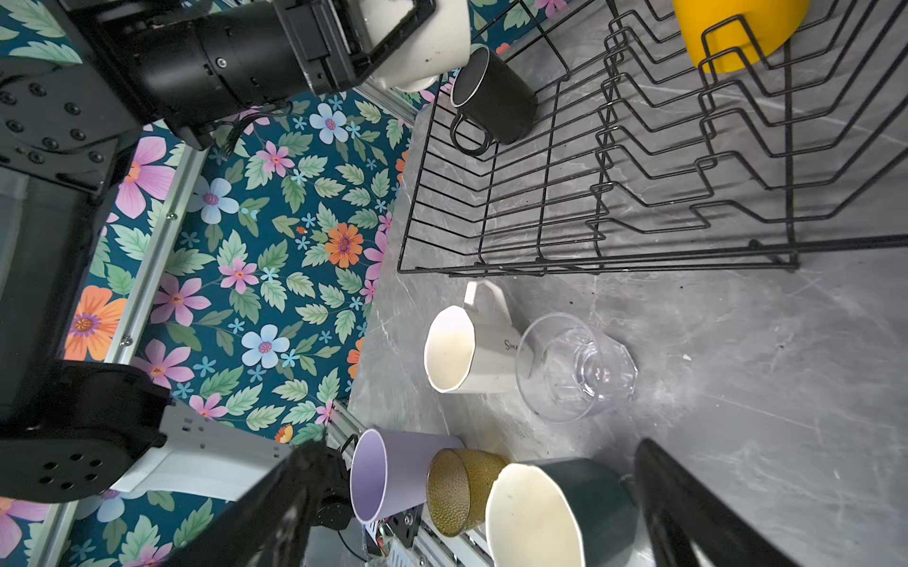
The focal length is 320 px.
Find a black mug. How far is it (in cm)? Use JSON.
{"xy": [493, 97], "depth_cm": 42.2}
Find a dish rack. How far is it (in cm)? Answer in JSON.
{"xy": [673, 166], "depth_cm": 31.9}
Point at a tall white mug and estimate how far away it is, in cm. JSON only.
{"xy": [487, 353], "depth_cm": 31.7}
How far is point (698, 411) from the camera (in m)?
0.258
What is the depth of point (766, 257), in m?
0.251
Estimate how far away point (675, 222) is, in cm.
30.6
